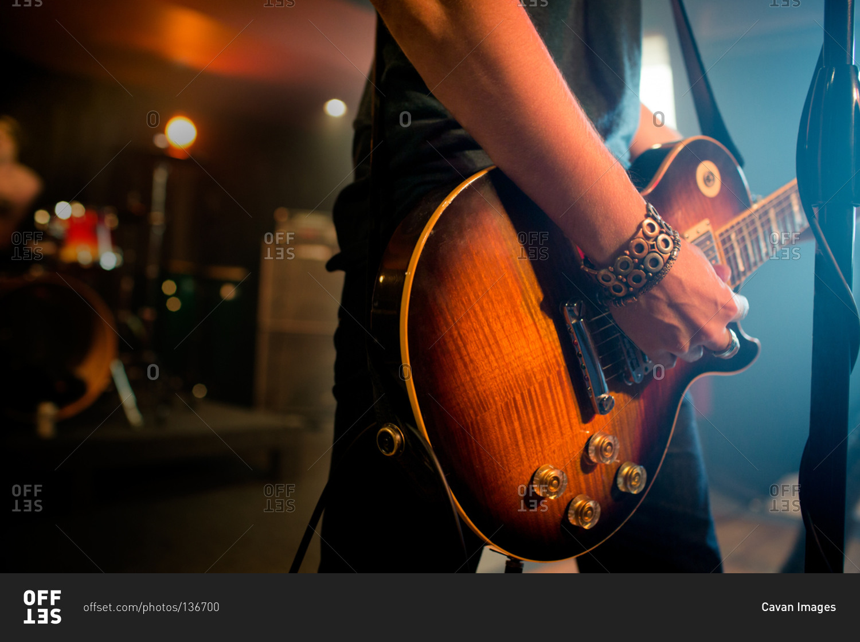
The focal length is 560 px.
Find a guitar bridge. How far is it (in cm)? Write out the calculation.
Pixel: (587, 357)
Edge pixels: (569, 301), (606, 413)
Size in pixels = √((606 - 569)² + (413 - 301)²) = 118 px
Actual size ≈ 10.4 cm
Depth = focal length · actual size / size in pixels = 560 · 10.4 / 118 = 49.4 cm
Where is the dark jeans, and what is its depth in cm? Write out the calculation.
Pixel: (429, 542)
Edge pixels: (333, 466), (715, 539)
Size in pixels = √((715 - 333)² + (539 - 466)²) = 389 px
Actual size ≈ 35.2 cm
Depth = focal length · actual size / size in pixels = 560 · 35.2 / 389 = 50.7 cm
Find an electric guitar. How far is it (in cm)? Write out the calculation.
Pixel: (554, 346)
Edge pixels: (450, 490), (712, 140)
Size in pixels = √((712 - 450)² + (490 - 140)²) = 437 px
Actual size ≈ 36.2 cm
Depth = focal length · actual size / size in pixels = 560 · 36.2 / 437 = 46.4 cm
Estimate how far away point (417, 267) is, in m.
0.403
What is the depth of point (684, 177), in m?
0.593
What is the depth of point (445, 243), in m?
0.420
